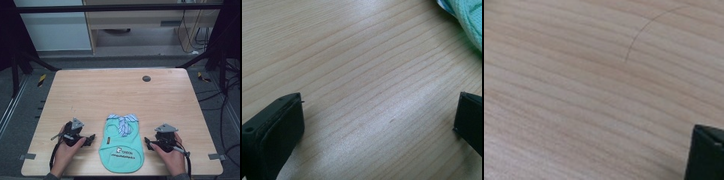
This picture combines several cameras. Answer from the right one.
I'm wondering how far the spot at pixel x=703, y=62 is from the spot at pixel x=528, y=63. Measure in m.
It comes to 0.066 meters.
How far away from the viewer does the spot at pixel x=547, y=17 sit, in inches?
Estimated at 5.4 inches.
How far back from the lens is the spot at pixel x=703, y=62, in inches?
Estimated at 5.4 inches.
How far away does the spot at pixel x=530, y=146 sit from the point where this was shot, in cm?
About 10.4 centimeters from the camera.
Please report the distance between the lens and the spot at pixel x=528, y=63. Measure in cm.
12.3 centimeters or so.
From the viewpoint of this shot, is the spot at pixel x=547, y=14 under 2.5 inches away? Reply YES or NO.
NO
